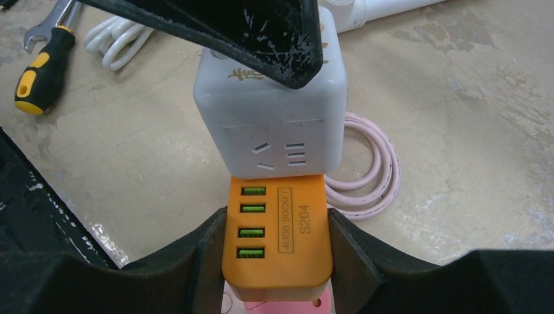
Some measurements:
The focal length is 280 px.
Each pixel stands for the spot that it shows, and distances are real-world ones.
What's the length of the vector from the spot at (334, 133) to the spot at (494, 188)? Round it. Answer: They're about 24 cm apart.
What's the distance to the spot at (255, 18) from the camera position? Round it. Answer: The depth is 7 cm.
Is the spot at (93, 81) more in the foreground than the spot at (412, 244)? Return a boolean. Answer: false
Depth check: which is nearer the camera, the spot at (494, 188) or the spot at (334, 133)? Answer: That's the spot at (334, 133).
